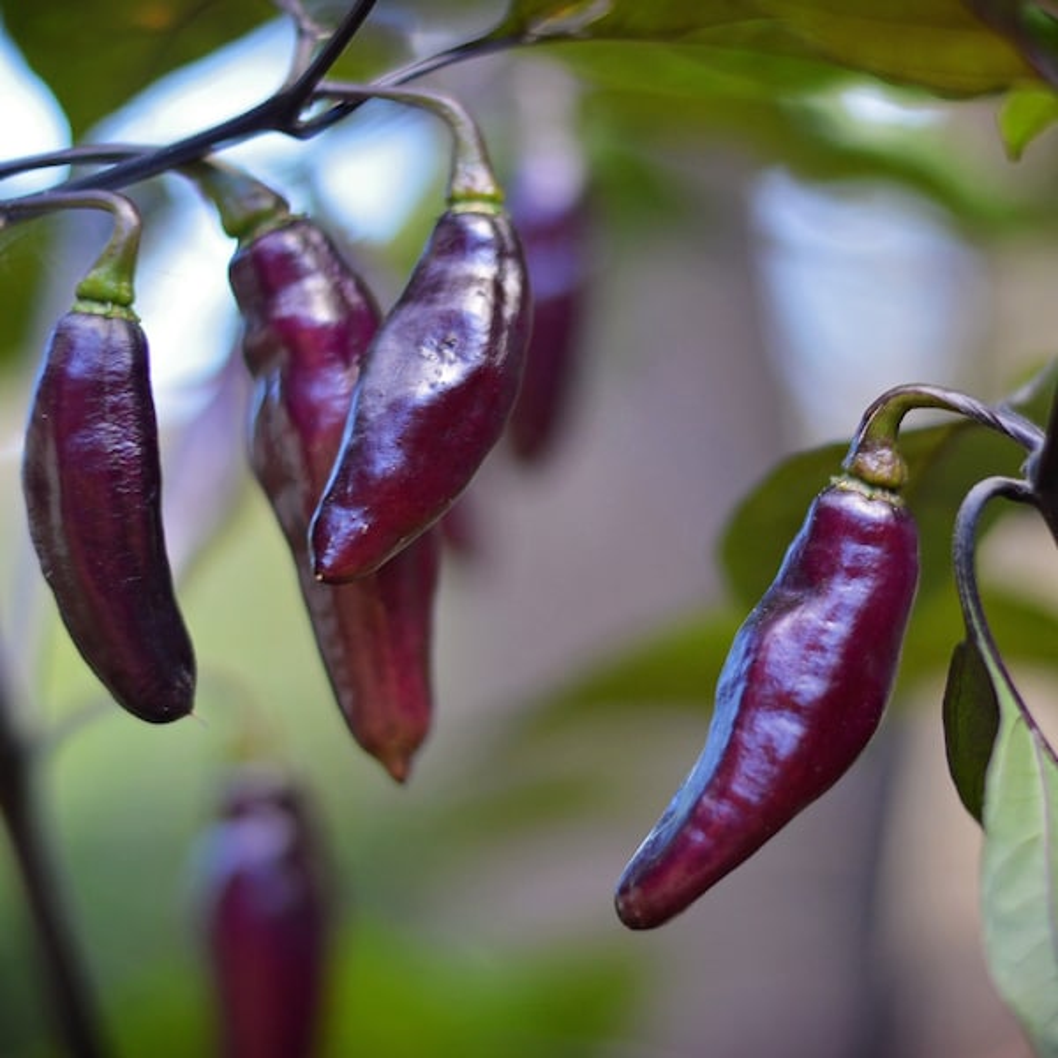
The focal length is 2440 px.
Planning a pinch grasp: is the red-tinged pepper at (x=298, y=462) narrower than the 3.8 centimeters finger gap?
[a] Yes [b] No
[a] Yes
